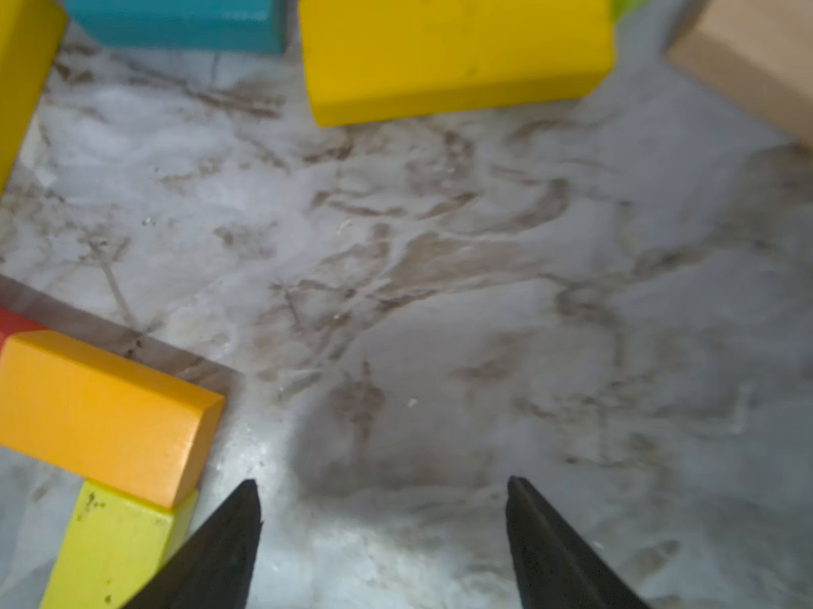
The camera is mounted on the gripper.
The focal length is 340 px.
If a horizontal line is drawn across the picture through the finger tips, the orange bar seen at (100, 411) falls above it.
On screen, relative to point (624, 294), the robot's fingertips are lower.
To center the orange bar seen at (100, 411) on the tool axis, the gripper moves 0.08 m left and 0.02 m up.
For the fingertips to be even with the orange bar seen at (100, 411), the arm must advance 0.01 m.
